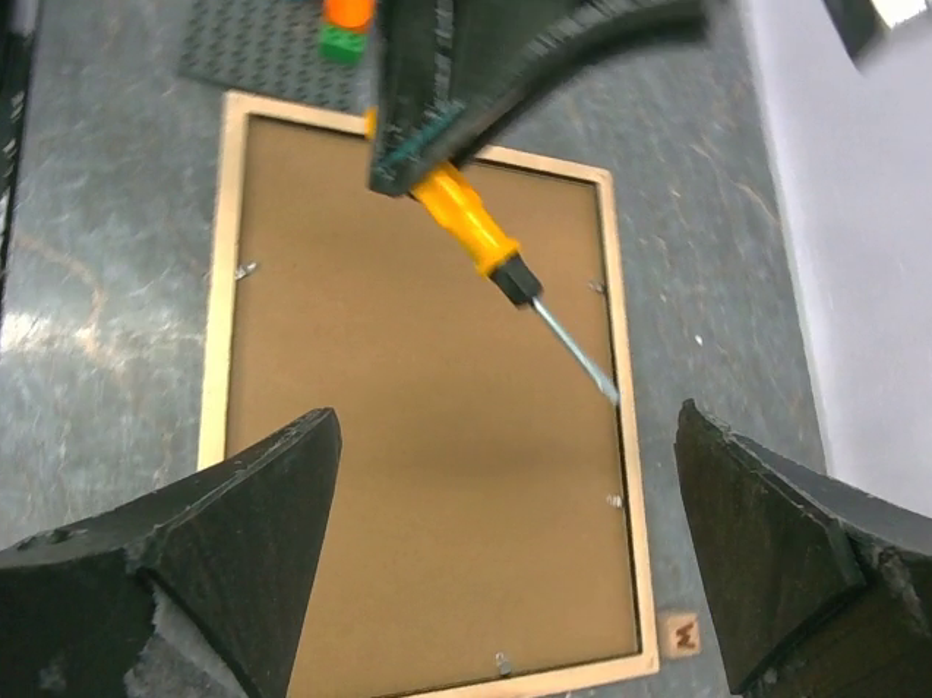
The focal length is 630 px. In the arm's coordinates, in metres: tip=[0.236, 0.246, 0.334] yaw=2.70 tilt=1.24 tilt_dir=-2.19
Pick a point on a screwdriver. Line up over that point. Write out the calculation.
Screwdriver: at (445, 193)
Spot straight below the gripper: (297, 502)
Gap right in the image ≈ 0.001 m
Gap up in the image ≈ 0.087 m
Image right, in the arm's axes = (cos(yaw), sin(yaw)) = (cos(2.70), sin(2.70)) = (-0.904, 0.427)
Image up, in the arm's axes = (-sin(yaw), cos(yaw)) = (-0.427, -0.904)
Move = gap right × image right + gap up × image up = 0.001 × (-0.904, 0.427) + 0.087 × (-0.427, -0.904) = (-0.038, -0.078) m
Target = tip + move = (0.236, 0.246) + (-0.038, -0.078) = (0.198, 0.168) m
Distance to move = √((-0.038)² + (-0.078)²) = 0.087 m
Lined up to begin with (within 0.02 m)? 0.087 ≥ 0.02, so no
